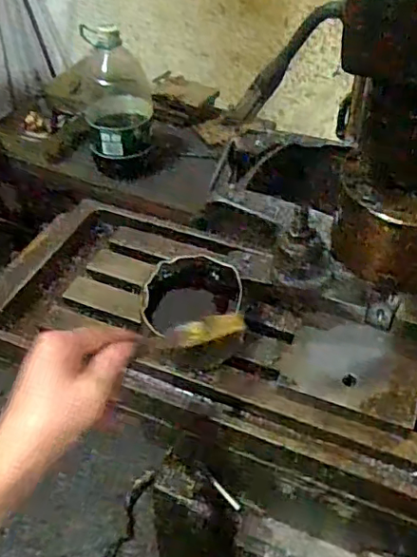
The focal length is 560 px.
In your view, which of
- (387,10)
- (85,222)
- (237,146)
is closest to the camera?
(387,10)

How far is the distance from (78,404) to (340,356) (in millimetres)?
273

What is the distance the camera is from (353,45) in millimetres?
335

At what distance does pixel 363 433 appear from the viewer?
507 millimetres

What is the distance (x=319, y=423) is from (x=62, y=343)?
263 mm

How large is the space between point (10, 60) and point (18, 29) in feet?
0.374

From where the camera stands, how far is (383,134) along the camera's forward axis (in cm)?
40.3

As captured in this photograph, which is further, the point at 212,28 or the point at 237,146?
the point at 212,28

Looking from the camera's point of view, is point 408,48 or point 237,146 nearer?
point 408,48

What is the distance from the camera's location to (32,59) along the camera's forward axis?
7.046 ft

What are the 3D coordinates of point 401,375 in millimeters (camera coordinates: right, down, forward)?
(183, 93, 523)

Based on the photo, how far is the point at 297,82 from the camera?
1795 millimetres

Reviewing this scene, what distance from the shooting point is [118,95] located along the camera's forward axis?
147.1cm

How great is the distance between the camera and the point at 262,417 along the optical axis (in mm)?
534

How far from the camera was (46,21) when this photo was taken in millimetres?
2070

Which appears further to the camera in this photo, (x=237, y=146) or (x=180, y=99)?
(x=180, y=99)

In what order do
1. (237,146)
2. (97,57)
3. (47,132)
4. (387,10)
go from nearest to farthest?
1. (387,10)
2. (237,146)
3. (97,57)
4. (47,132)

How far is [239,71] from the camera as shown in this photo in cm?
173.5

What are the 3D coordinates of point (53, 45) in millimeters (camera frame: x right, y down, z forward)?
(-580, -874, 2117)

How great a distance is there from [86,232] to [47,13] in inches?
64.92

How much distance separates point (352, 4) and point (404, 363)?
0.335m

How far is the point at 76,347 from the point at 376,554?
1.322ft

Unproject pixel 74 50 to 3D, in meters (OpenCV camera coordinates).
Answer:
(-0.504, -0.857, 2.124)
